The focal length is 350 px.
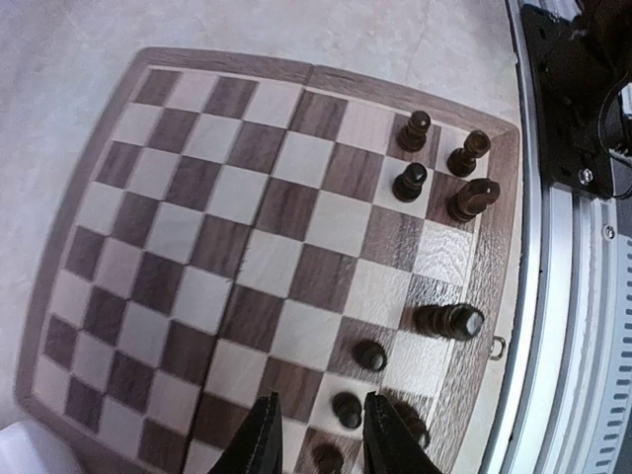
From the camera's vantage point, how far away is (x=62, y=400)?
16.6 centimetres

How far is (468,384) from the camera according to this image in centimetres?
16.5

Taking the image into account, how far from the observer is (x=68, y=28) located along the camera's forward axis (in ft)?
0.891

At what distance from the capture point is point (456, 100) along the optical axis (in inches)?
9.06

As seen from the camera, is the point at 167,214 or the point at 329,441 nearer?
the point at 329,441

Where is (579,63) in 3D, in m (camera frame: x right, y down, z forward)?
(0.189, -0.126, 0.180)

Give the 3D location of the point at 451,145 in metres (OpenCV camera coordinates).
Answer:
(0.081, -0.055, 0.195)

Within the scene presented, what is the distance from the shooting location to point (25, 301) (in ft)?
0.675

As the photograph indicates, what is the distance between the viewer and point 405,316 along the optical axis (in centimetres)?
17.4

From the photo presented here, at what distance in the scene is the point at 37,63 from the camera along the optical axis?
0.862 ft

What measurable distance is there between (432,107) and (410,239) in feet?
0.287

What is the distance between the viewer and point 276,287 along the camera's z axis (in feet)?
0.586

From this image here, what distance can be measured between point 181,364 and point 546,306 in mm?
228

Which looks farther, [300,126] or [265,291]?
[300,126]

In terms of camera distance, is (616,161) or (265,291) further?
(616,161)

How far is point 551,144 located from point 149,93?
0.951 ft

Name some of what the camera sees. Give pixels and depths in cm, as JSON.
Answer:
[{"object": "dark pawn", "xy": [348, 409], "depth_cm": 16.0}, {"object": "board", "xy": [197, 57], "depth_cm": 21.5}]

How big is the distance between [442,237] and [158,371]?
0.569 feet
